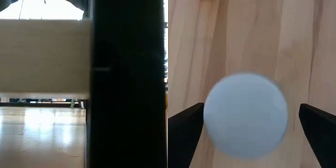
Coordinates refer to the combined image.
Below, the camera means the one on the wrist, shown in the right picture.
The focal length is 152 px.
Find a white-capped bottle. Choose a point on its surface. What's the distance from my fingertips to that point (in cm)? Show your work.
Where the fingertips would meet: pixel (255, 112), depth ≈ 11.0 cm
White-capped bottle: pixel (246, 114), depth ≈ 8.5 cm
Forward = object depth - fingertip depth = 8.5 - 11.0 = -2.5 cm
Right of the fingertips ≈ -0.7 cm
Down from the fingertips ≈ -0.3 cm
Distance = sqrt(forward^2 + right^2 + down^2) = sqrt((-2.5)^2 + (-0.7)^2 + (-0.3)^2) = 2.6 cm
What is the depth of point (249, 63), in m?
0.207
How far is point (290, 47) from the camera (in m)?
0.207
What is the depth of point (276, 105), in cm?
8.5
